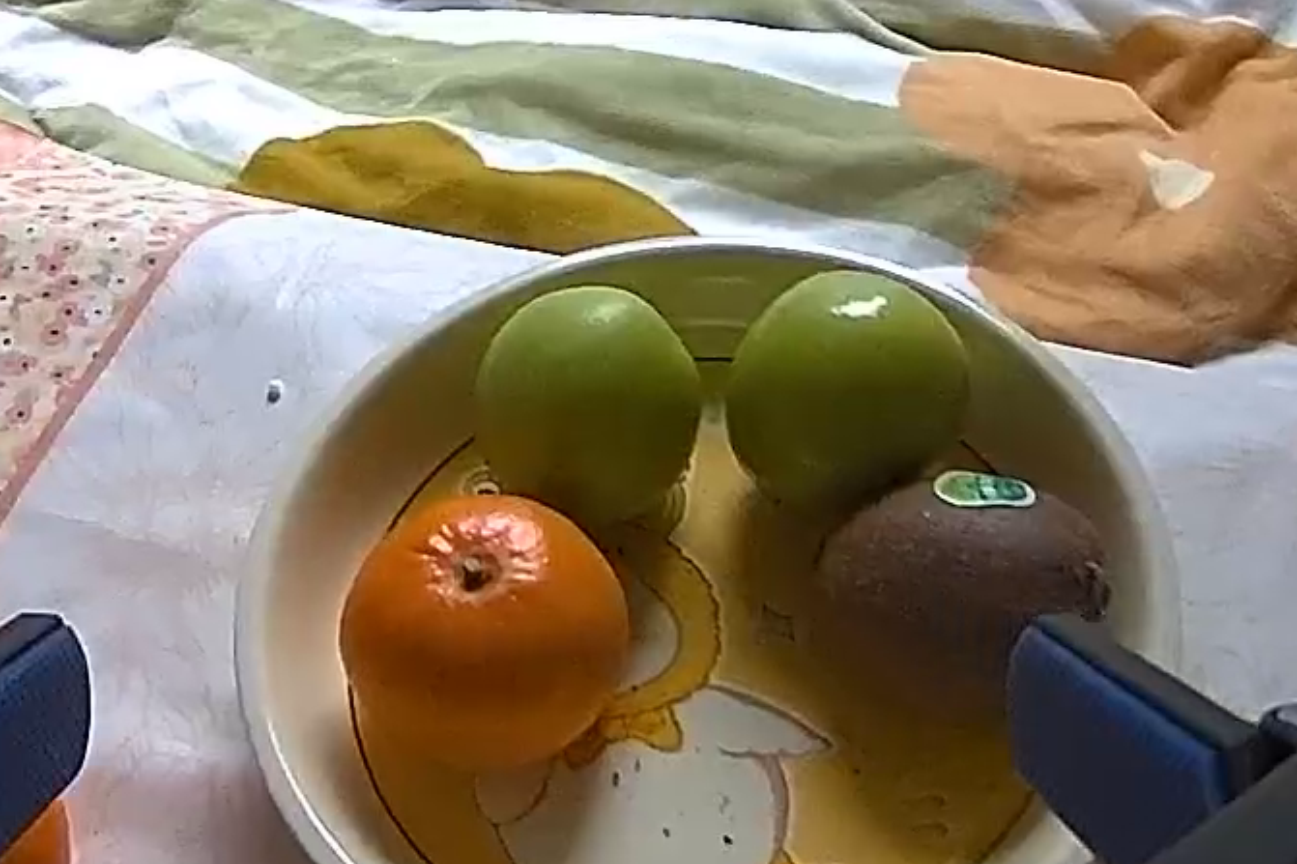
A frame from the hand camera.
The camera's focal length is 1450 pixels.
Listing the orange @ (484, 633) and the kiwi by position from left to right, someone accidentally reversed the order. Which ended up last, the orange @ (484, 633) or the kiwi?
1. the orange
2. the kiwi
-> 1.
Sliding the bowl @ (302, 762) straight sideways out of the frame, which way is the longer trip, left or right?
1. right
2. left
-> 1.
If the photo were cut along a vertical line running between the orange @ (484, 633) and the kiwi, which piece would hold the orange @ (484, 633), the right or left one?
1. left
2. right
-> 1.
